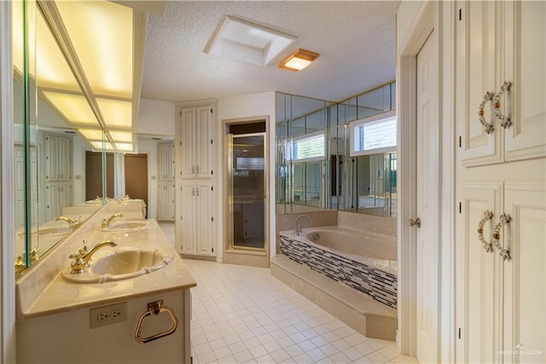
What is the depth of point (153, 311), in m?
1.067
